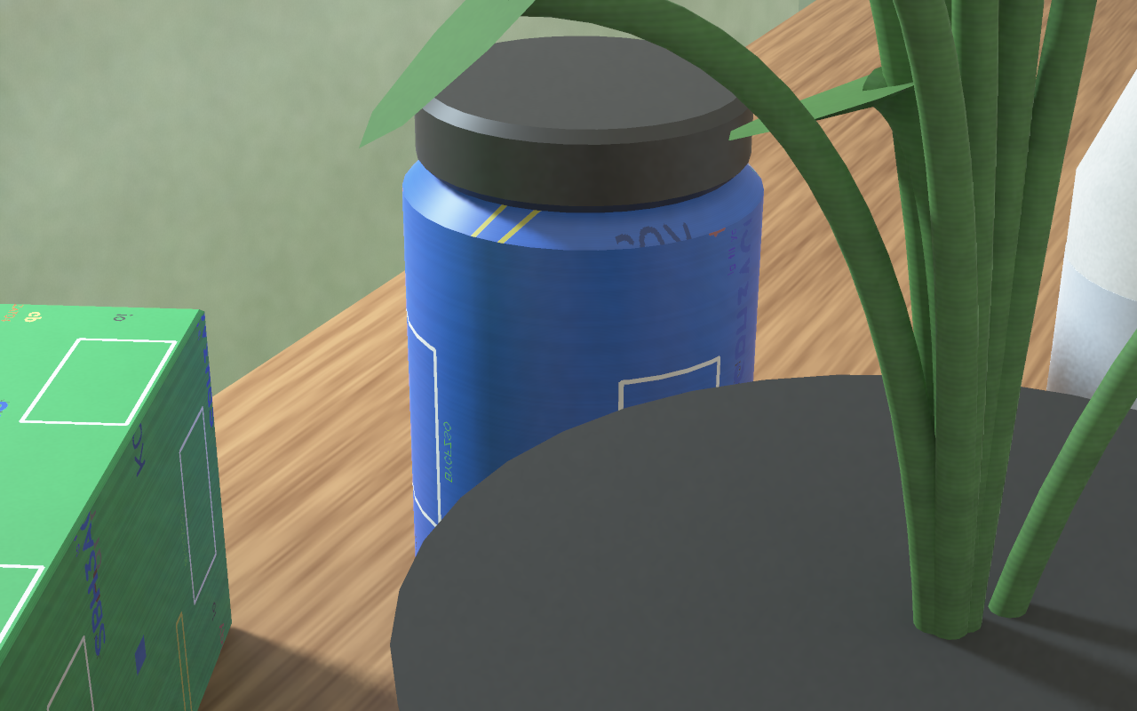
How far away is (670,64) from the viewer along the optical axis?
340mm

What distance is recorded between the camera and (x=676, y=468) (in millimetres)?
222

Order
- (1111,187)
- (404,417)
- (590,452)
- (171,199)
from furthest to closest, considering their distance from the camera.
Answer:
(171,199) > (404,417) > (1111,187) > (590,452)

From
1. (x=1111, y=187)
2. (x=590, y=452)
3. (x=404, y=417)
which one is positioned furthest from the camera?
(x=404, y=417)

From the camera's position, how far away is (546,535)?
0.21 m

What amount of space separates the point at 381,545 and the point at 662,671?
0.23 m

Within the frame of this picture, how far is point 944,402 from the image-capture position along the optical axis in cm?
17.6

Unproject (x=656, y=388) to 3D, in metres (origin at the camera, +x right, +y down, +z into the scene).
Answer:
(0.016, 0.006, 0.324)

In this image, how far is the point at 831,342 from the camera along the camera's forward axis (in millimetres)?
511

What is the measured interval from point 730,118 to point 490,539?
5.16 inches

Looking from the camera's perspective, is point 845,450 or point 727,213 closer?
point 845,450

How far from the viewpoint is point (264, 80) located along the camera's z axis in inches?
33.65

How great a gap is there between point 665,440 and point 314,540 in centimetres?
19.9

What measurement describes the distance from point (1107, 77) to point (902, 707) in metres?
0.61

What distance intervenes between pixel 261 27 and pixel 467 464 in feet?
1.81

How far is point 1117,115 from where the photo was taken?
1.056 feet

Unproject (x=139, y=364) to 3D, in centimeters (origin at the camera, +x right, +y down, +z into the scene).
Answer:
(-7.7, 0.2, 32.7)

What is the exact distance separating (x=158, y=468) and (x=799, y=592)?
0.516 feet

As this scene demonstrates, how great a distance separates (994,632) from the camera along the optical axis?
191 mm

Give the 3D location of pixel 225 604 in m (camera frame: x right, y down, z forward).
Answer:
(-0.071, 0.051, 0.375)

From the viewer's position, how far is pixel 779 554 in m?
0.20

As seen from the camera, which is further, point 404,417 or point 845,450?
point 404,417
